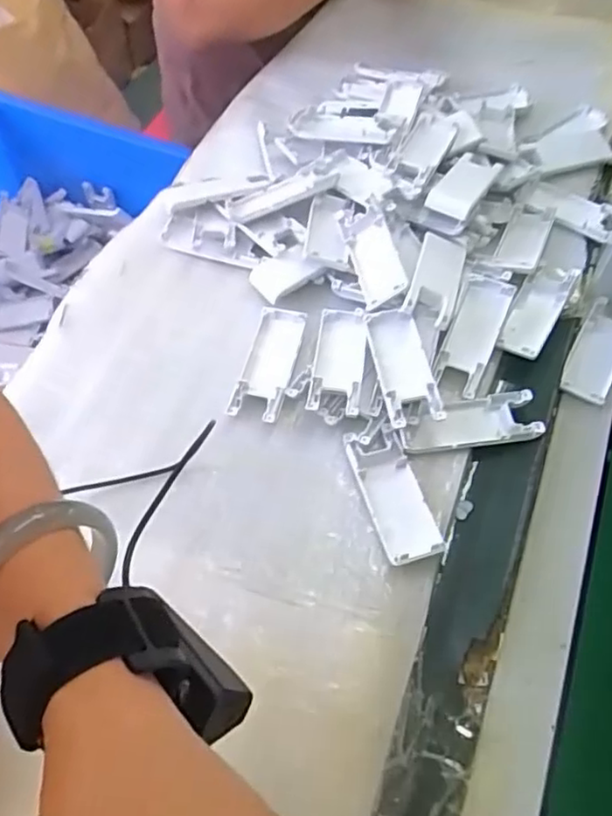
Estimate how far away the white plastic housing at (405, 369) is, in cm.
50.2
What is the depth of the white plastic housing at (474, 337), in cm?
52.8
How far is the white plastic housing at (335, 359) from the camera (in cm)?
51.0
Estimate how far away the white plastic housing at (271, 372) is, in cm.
51.8
